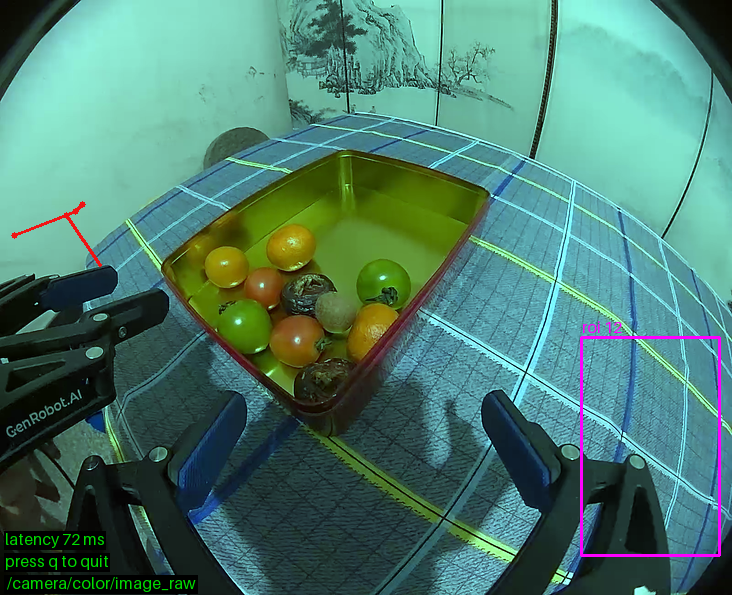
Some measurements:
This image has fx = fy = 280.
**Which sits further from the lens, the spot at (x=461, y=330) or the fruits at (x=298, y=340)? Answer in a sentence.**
Checking the fruits at (x=298, y=340) against the spot at (x=461, y=330), the farther from the camera turns out to be the spot at (x=461, y=330).

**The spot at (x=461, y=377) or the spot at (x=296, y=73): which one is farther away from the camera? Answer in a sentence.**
Given the spot at (x=461, y=377) and the spot at (x=296, y=73), the farther one from the lens is the spot at (x=296, y=73).

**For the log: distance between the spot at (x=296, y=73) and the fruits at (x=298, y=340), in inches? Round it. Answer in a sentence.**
Measured point to point, the spot at (x=296, y=73) and the fruits at (x=298, y=340) are 68 inches apart.

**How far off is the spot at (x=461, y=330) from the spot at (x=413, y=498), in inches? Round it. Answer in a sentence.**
The actual distance between the spot at (x=413, y=498) and the spot at (x=461, y=330) is close to 5 inches.

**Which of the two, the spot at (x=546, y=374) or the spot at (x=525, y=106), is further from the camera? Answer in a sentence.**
Checking the spot at (x=546, y=374) against the spot at (x=525, y=106), the farther from the camera turns out to be the spot at (x=525, y=106).

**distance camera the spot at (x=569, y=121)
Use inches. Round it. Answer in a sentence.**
Measured from the camera, the spot at (x=569, y=121) is 19 inches away.

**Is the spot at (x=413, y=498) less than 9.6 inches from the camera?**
Yes.

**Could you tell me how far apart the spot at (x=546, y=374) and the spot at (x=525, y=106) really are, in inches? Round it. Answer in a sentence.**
The distance separating the spot at (x=546, y=374) and the spot at (x=525, y=106) is roughly 33 inches.

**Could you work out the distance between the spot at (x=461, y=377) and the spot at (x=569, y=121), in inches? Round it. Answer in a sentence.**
The 3D distance between the spot at (x=461, y=377) and the spot at (x=569, y=121) comes to 33 inches.

